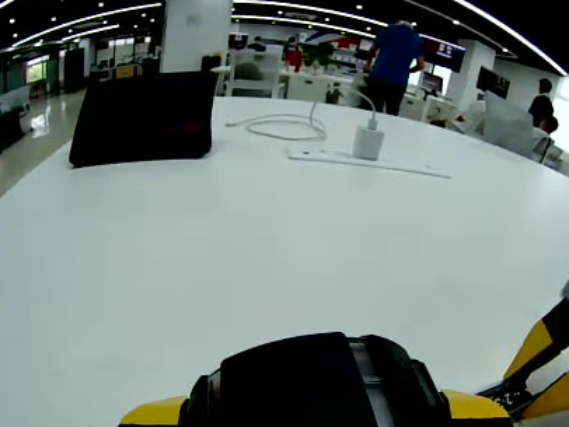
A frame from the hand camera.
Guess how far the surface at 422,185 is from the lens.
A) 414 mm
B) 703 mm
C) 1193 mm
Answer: A
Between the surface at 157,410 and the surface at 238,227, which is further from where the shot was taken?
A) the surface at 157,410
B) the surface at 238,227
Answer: B
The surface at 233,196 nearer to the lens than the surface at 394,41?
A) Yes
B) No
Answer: A
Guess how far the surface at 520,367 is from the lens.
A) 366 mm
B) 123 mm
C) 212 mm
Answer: B
